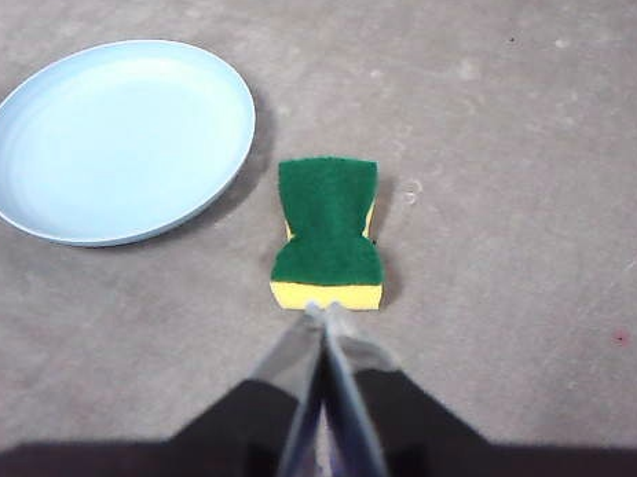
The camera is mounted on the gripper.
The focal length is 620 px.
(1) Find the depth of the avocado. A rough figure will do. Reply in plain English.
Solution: I can't spot any avocado.
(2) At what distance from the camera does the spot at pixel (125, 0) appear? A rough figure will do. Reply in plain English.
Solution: Looks like 575 mm.
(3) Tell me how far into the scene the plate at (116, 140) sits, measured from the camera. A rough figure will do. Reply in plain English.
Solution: That's 472 mm.
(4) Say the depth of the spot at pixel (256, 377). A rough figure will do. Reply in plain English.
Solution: Looks like 99 mm.
